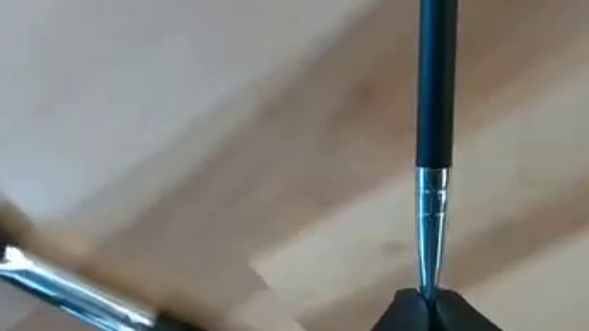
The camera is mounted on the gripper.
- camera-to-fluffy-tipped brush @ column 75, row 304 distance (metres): 0.178
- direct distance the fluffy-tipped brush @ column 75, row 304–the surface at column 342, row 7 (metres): 0.119
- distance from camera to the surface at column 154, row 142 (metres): 0.162
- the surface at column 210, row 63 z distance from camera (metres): 0.151
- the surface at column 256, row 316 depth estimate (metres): 0.178
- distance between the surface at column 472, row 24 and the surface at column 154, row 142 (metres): 0.090
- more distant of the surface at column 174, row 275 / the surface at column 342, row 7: surface at column 174, row 275
